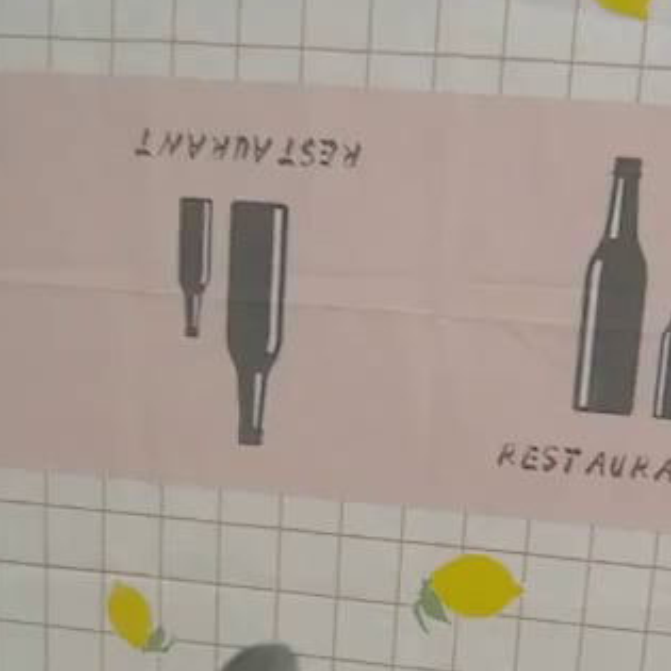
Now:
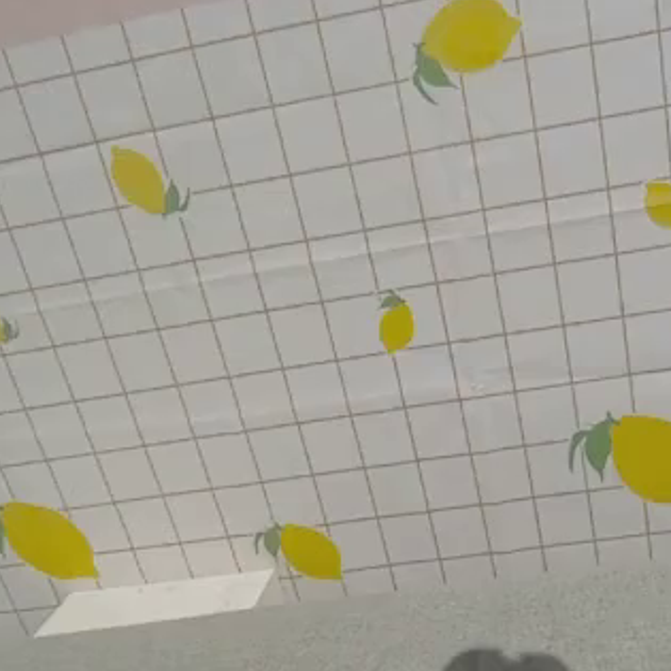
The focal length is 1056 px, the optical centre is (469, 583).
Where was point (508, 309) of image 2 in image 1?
out of view
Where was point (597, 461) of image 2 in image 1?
out of view
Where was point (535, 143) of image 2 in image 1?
out of view
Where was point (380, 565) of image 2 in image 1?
out of view
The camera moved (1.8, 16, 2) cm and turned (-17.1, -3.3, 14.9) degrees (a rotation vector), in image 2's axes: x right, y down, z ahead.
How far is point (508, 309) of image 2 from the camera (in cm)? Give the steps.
Match in image 1: out of view, so can't triangulate
Estimated depth ≈ 87.8 cm
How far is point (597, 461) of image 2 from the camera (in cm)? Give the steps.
Match in image 1: out of view, so can't triangulate
Estimated depth ≈ 93.4 cm
